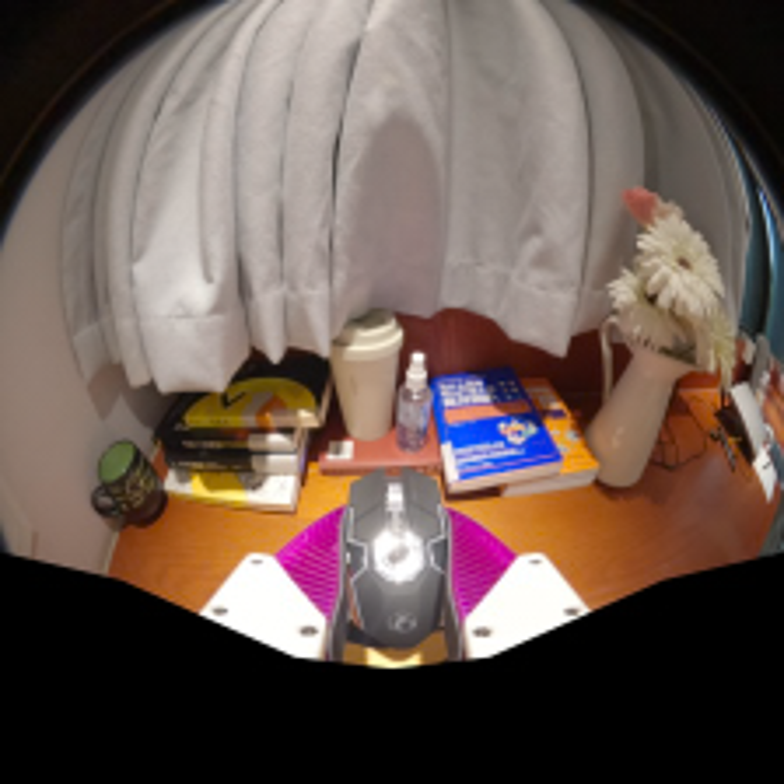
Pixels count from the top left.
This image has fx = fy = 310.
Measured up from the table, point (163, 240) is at 32.7 cm.
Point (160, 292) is 28.2 cm above the table.
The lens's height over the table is 32.8 cm.
